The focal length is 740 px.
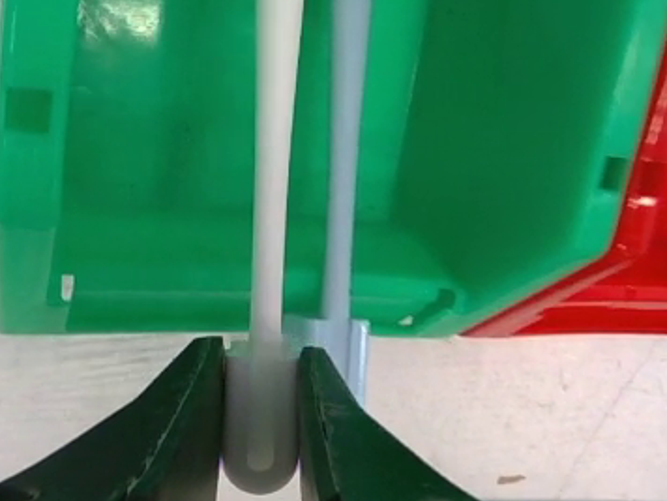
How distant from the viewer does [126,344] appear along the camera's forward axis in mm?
206

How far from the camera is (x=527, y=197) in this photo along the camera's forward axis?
167 millimetres

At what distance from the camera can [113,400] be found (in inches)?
8.23

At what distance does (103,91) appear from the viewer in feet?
0.595

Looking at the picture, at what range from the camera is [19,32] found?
10.4 cm

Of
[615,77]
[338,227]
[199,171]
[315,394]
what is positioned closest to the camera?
[315,394]

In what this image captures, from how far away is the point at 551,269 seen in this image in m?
0.163

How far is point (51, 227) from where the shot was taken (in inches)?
4.55

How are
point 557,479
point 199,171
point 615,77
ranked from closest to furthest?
point 615,77 → point 199,171 → point 557,479

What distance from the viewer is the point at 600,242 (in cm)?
15.8

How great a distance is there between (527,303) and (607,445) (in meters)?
0.142

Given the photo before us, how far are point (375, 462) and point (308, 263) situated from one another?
0.300 ft

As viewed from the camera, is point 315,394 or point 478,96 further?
point 478,96

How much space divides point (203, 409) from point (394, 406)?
150mm

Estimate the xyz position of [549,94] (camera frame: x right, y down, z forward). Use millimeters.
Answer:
(46, -33, 162)

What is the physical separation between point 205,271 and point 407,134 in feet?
0.265

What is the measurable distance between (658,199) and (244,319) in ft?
0.306

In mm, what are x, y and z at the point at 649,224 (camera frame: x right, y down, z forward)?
(66, -5, 160)

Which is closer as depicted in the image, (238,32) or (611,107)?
(611,107)

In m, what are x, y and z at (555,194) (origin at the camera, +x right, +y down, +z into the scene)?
(0.047, -0.012, 0.159)

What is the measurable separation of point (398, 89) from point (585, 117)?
70mm

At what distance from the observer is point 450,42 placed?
0.649ft
